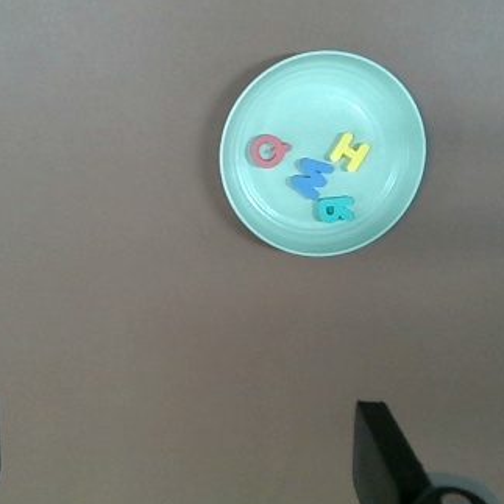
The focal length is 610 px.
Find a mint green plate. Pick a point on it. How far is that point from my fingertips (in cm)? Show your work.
Where the fingertips would meet: pixel (177, 431), depth ~ 16.4 cm
Mint green plate: pixel (315, 95), depth ~ 58.8 cm
Forward = object depth - fingertip depth = 58.8 - 16.4 = 42.4 cm
Right of the fingertips ~ 10.8 cm
Down from the fingertips ~ -16.7 cm
Straight-line distance = sqrt(forward**2 + right**2 + down**2) = sqrt(42.4**2 + 10.8**2 + (-16.7)**2) = 46.8 cm
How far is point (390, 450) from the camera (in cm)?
12.4
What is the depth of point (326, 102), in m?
0.590
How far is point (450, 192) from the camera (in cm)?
62.1
